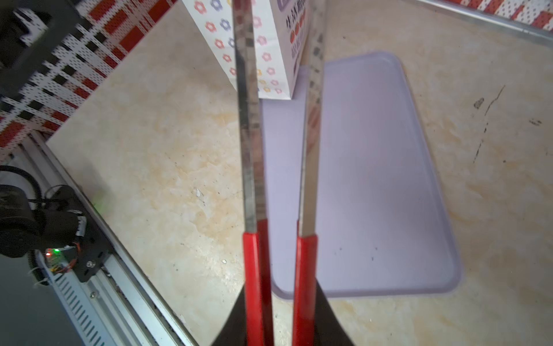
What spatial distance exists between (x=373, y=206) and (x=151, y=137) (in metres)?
0.459

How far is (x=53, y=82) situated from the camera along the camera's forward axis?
47.9 cm

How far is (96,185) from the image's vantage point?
411 millimetres

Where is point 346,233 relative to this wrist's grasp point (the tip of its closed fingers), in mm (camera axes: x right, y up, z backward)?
(102, -42, -204)

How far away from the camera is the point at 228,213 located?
342 millimetres

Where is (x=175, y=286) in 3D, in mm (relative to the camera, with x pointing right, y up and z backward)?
(-176, -184, -324)

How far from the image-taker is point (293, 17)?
0.283 meters

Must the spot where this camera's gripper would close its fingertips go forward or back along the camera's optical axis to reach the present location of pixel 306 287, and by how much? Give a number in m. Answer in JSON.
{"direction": "back", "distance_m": 0.036}

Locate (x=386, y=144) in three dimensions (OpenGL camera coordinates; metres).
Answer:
(0.178, 0.039, -0.326)

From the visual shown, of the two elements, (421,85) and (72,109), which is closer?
(421,85)

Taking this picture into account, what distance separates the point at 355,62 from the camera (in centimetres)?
38.0

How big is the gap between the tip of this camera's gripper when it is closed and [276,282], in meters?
0.230

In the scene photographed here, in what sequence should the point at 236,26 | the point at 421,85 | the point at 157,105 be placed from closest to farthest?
the point at 236,26
the point at 421,85
the point at 157,105

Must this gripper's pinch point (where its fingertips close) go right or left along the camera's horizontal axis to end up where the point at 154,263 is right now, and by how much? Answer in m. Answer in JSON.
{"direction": "left", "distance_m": 0.221}

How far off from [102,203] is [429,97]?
652mm

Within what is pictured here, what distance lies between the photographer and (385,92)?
35.2 centimetres

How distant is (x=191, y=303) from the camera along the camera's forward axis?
31.2cm

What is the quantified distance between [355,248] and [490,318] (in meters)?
0.174

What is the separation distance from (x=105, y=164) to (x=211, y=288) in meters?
0.348

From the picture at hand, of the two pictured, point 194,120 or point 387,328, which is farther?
point 194,120

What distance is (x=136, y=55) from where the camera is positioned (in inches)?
19.84

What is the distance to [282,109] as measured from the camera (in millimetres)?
378

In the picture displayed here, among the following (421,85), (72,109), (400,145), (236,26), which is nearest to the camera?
(236,26)

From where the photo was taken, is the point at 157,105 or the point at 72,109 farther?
the point at 72,109

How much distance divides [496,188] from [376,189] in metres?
0.165

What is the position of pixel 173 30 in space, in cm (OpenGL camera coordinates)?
(-28.0, 33.7, -50.4)

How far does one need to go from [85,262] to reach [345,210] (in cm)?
47.0
